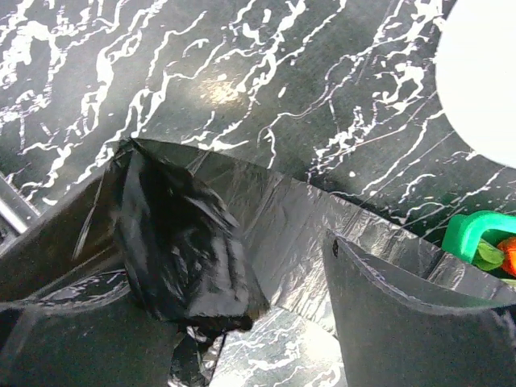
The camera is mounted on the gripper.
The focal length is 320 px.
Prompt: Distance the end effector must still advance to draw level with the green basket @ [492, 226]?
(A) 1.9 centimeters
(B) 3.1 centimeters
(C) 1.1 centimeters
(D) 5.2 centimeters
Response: D

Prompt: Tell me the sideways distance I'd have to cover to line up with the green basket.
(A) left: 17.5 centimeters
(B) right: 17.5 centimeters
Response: B

